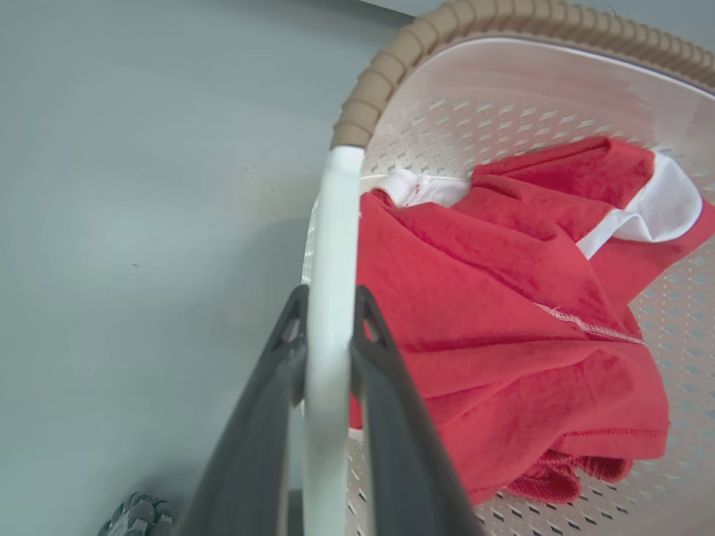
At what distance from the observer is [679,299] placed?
0.245m

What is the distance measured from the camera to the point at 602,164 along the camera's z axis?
20.9cm

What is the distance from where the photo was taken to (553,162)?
217mm

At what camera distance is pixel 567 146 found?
216 mm

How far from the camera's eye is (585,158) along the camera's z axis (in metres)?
0.210

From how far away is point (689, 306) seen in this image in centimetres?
24.2

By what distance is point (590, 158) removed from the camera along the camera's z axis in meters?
0.209

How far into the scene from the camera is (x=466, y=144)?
21.0 cm

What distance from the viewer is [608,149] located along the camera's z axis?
20.7 centimetres

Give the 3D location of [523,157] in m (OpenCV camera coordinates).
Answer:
(0.095, -0.063, 0.221)

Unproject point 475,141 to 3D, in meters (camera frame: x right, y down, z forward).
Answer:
(0.064, -0.069, 0.209)

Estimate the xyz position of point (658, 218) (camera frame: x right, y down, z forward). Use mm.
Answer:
(165, -27, 211)
